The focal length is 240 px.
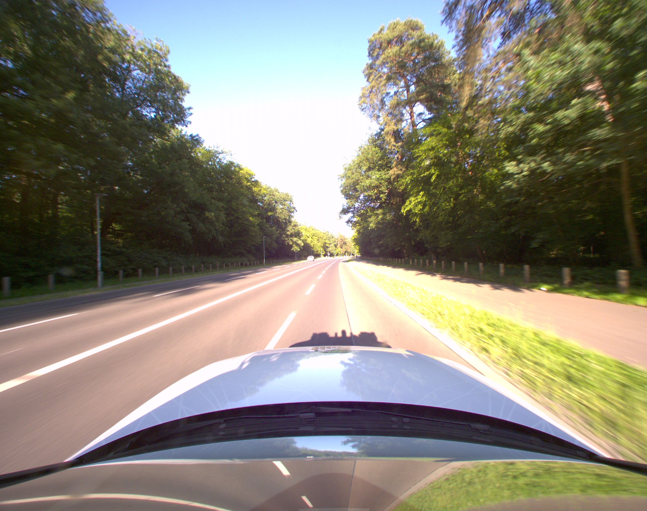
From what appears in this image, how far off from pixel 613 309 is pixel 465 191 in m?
10.2

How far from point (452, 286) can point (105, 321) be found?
12038 mm

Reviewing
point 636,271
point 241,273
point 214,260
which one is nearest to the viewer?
point 636,271

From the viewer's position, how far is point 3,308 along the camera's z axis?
7384mm

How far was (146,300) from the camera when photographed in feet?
28.3

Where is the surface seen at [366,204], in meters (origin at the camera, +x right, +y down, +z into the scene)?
(6.22, -7.98, 39.42)

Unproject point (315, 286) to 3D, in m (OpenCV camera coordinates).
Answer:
(-0.60, 1.57, 11.75)

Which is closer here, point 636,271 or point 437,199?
point 636,271

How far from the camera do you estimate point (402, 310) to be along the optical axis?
6.61 m

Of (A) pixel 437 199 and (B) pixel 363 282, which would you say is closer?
(B) pixel 363 282

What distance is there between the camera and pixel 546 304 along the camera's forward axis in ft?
21.8

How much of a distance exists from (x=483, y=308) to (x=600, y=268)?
6.27 m

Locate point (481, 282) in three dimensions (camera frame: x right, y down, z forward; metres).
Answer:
(7.43, 1.35, 11.69)

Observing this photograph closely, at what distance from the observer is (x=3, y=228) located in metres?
12.7

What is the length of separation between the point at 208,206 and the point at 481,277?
1157 inches

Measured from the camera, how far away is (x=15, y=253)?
13905mm

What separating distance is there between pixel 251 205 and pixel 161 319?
39175 millimetres

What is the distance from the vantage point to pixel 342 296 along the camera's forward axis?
8855 mm

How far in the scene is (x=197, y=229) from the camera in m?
26.5

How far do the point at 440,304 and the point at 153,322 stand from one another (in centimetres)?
731

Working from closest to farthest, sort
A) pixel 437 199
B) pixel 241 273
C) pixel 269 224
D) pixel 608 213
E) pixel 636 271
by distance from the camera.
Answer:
1. pixel 636 271
2. pixel 608 213
3. pixel 437 199
4. pixel 241 273
5. pixel 269 224

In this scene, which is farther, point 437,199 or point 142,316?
point 437,199

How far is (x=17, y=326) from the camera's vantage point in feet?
17.7
